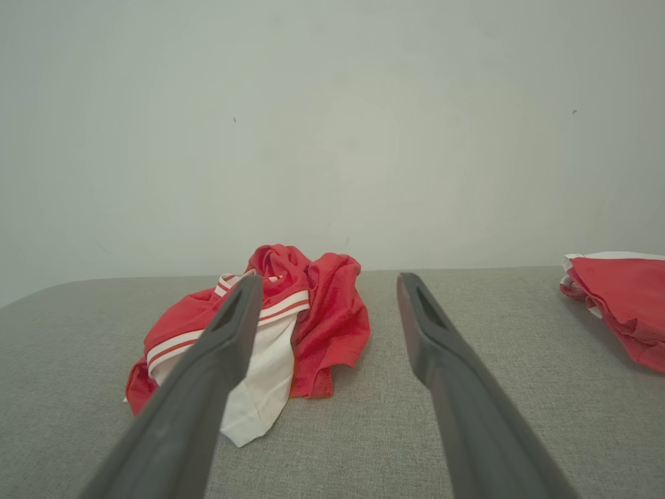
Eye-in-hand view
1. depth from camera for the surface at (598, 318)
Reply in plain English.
Looking through the camera, the surface at (598, 318) is about 0.34m away.
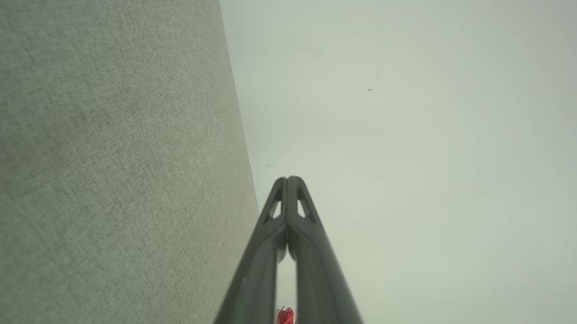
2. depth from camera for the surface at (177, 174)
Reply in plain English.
Looking through the camera, the surface at (177, 174) is about 0.25m away.
